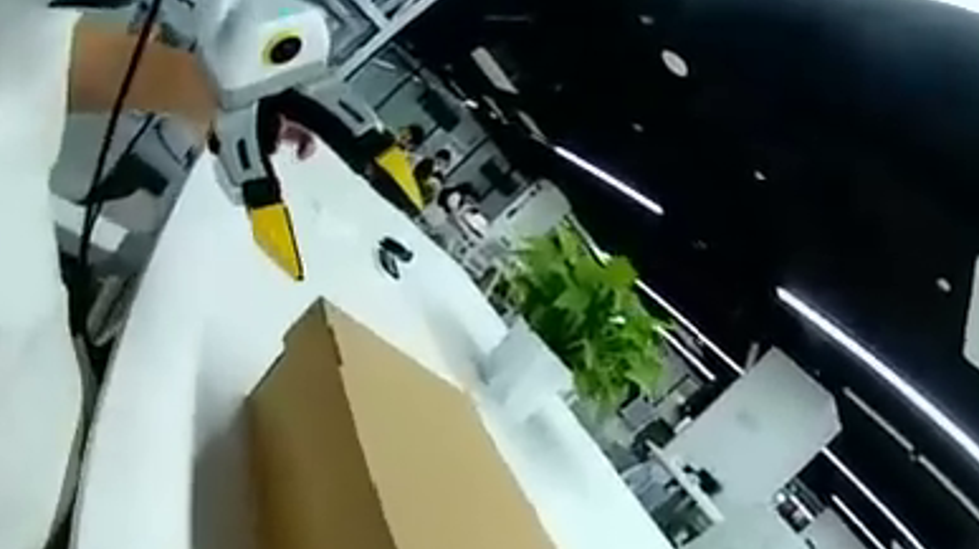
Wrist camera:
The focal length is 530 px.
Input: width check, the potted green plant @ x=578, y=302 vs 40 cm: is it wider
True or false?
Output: False.
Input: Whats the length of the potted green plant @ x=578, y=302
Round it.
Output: 35 cm.
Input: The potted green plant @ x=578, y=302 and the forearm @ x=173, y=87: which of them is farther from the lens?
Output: The potted green plant.
